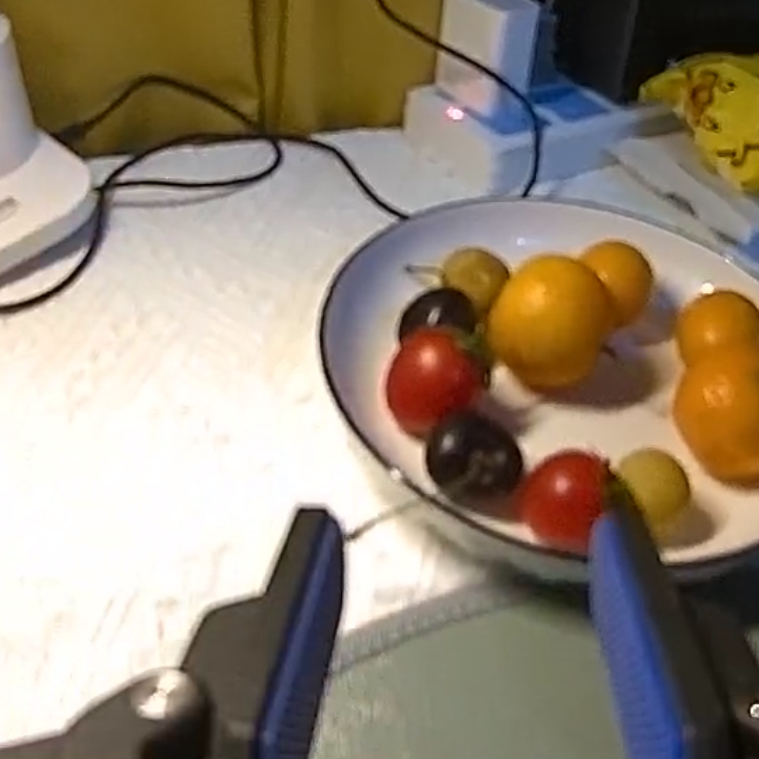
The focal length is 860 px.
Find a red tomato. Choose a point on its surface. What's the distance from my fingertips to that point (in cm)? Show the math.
Where the fingertips would meet: at (461, 547), depth ≈ 13.1 cm
Red tomato: at (432, 382), depth ≈ 25.2 cm
Ahead = object depth - fingertip depth = 25.2 - 13.1 = 12.1 cm
Right of the fingertips ≈ -0.9 cm
Down from the fingertips ≈ -1.7 cm
Distance = √(ahead² + right² + down²) = √(12.1² + (-0.9)² + (-1.7)²) = 12.3 cm
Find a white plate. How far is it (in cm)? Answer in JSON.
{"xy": [619, 413], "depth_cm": 28.7}
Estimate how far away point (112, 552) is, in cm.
21.9
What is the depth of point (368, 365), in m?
0.276
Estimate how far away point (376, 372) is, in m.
0.276
